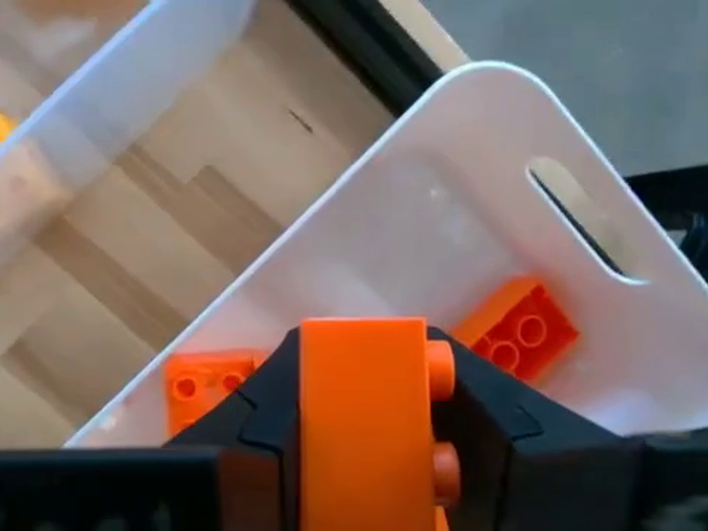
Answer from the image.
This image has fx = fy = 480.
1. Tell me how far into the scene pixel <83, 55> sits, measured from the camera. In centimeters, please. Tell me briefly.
Maybe 17.8 cm.
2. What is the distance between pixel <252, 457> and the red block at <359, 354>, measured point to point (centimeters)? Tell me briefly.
Close to 2.9 cm.
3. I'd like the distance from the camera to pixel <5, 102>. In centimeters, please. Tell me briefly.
It's roughly 17.3 cm from the lens.
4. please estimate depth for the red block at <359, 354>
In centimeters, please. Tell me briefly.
That's 7.5 cm.
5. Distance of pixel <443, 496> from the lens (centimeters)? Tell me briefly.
It's about 7.6 cm away.
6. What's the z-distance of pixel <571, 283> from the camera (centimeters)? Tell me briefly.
About 20.3 cm.
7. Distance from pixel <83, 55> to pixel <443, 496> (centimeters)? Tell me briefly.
I get 19.7 cm.
